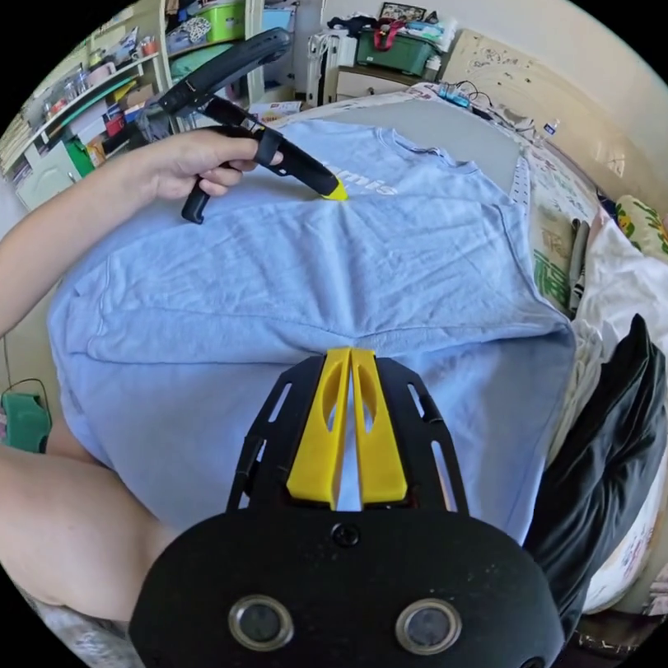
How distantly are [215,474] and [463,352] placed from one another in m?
0.317

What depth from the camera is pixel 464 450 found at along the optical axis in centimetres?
21.1

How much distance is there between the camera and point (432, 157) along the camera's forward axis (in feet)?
1.524

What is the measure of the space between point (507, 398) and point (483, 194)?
47.4cm

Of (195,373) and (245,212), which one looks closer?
(195,373)

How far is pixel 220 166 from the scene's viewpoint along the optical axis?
0.266m

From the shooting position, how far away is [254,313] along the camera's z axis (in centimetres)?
26.7

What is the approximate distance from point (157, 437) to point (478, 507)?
363 millimetres

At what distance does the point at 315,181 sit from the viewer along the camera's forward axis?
31.6 cm

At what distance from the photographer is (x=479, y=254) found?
0.334 meters

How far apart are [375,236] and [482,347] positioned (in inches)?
8.53

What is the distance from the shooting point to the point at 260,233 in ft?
1.056

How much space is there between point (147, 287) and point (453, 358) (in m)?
0.423

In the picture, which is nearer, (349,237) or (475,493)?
(475,493)

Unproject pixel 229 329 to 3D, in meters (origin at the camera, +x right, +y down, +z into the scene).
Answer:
(-0.121, -0.007, 0.257)

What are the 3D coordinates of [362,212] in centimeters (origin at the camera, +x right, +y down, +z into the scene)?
(4.4, -19.8, 35.0)

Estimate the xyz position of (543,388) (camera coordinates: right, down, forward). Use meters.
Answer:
(0.276, 0.065, 0.224)

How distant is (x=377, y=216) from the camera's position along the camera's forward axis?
349mm

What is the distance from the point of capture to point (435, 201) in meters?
0.378

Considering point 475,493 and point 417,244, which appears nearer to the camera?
point 475,493

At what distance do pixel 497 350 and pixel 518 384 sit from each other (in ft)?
0.177
